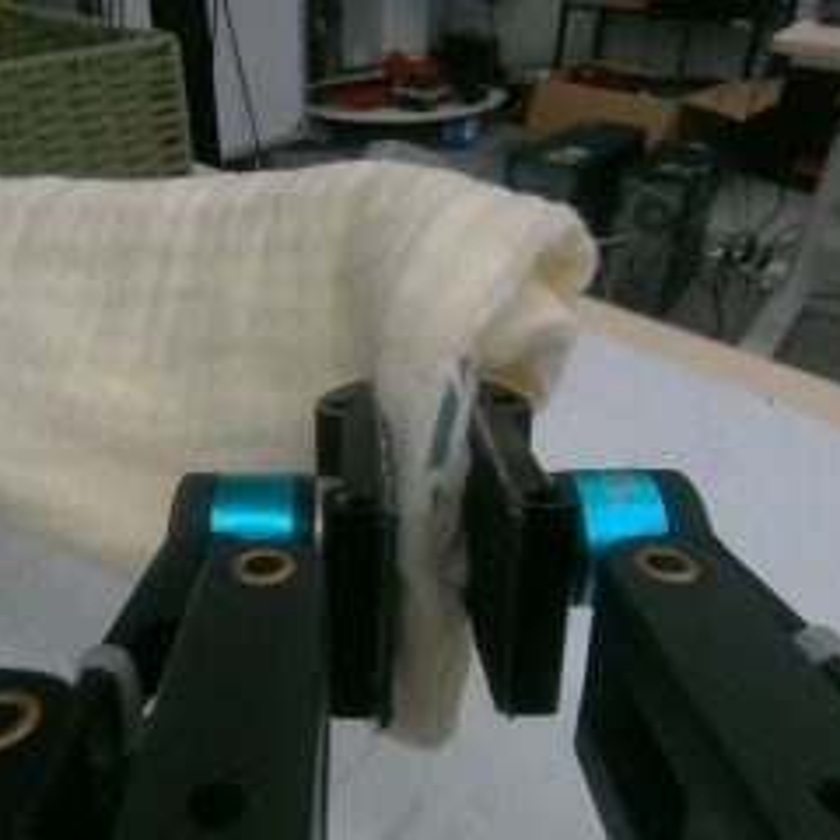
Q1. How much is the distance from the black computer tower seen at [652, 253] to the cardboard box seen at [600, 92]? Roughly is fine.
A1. Roughly 104cm.

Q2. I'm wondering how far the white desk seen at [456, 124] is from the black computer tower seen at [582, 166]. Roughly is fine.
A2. ~145cm

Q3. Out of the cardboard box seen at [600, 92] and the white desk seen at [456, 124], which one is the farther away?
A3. That would be the white desk.

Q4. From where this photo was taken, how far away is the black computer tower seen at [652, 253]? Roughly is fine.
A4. About 164cm from the camera.

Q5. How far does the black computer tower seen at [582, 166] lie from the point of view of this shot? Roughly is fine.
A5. It's about 159cm away.

